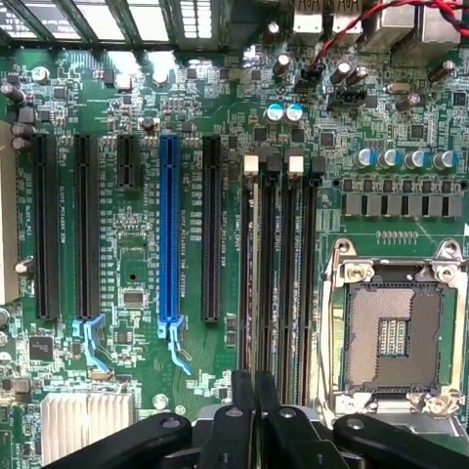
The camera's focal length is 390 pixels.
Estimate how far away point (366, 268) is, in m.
0.195
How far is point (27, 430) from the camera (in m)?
0.202
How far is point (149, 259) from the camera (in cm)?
19.7
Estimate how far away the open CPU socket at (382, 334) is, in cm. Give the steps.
Physical span ~ 8.0 cm
Edge pixels: (317, 334), (465, 335)
Apparent span = sqrt((465 - 317)**2 + (335 - 334)**2) = 148 px
Depth = focal length * physical span / apparent span = 390 * 8.0 / 148 = 21.1 cm
